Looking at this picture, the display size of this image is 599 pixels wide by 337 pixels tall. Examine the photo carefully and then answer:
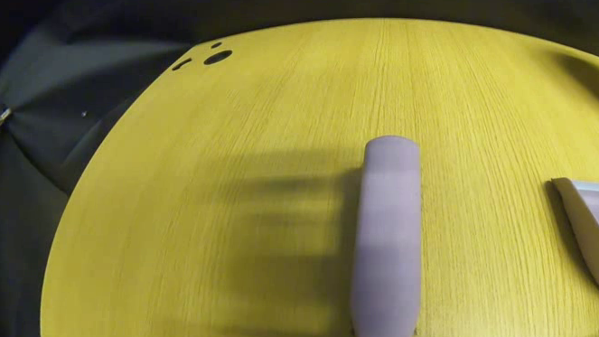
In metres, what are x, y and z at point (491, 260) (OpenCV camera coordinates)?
(0.135, 0.071, 0.162)

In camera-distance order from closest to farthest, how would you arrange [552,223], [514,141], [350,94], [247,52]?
[552,223]
[514,141]
[350,94]
[247,52]

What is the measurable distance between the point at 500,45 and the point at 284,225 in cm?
47.8

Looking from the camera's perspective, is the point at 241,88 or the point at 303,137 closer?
the point at 303,137

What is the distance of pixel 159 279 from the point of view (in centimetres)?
23.2

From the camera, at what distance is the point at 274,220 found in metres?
0.236

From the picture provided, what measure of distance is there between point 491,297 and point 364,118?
0.226 m

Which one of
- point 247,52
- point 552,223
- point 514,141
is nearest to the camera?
point 552,223

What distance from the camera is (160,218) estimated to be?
0.282 metres

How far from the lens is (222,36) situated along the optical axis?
0.645 meters

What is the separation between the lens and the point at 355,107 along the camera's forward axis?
1.011 feet

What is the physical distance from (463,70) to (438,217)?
0.258 m

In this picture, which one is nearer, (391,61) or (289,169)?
(289,169)

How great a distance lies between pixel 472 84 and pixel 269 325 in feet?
1.196

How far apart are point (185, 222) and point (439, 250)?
23.0 centimetres

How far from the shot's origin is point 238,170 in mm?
290

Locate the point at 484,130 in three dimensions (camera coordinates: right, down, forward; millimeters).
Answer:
(180, -53, 247)

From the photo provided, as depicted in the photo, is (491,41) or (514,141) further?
(491,41)

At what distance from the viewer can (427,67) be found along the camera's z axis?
0.342 metres

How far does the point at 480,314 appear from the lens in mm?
138

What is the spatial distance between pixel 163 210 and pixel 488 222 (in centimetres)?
31.0

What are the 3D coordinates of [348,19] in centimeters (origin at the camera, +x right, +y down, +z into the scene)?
(7.0, -35.9, 52.8)

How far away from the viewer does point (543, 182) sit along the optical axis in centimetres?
19.1
